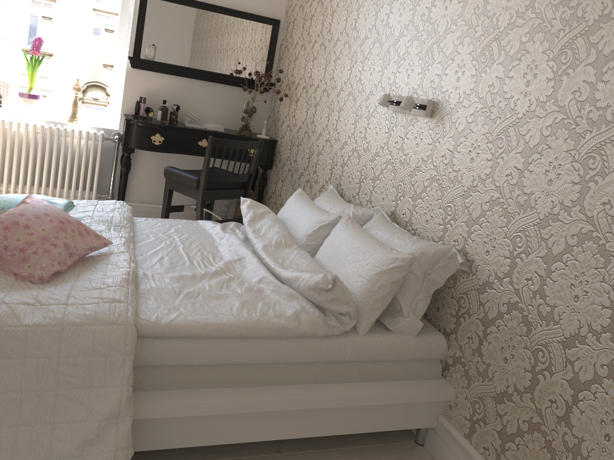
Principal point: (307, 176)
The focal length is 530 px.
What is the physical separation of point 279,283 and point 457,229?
683 mm

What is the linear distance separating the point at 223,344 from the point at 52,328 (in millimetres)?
487

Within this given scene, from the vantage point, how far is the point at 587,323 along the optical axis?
1.41 metres

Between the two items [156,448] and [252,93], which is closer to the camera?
[156,448]

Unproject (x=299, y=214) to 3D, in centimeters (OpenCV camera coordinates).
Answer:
(-4, 18, 255)

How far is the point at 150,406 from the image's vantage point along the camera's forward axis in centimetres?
147

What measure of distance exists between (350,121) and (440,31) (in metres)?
0.82

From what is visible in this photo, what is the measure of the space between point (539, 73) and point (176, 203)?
10.3 ft

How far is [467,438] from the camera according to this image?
1.79 m

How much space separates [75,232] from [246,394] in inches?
30.5

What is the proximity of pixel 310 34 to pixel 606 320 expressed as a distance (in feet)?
8.96

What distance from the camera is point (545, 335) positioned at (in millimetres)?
1536

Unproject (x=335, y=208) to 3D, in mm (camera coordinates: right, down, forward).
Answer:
(138, 152, 2564)

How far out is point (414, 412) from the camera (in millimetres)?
1869

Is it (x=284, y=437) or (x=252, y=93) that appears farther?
(x=252, y=93)

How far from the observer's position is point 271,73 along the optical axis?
148 inches

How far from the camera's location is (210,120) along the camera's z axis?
4.16 m

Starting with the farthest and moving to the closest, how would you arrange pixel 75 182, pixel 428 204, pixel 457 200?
pixel 75 182
pixel 428 204
pixel 457 200

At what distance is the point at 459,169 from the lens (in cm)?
199

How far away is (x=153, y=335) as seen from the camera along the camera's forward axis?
1.53m

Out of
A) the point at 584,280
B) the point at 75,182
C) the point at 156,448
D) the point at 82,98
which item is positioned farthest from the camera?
the point at 82,98

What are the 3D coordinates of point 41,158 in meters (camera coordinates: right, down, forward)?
(-1.85, -0.13, 3.69)

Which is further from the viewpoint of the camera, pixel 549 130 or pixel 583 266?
pixel 549 130
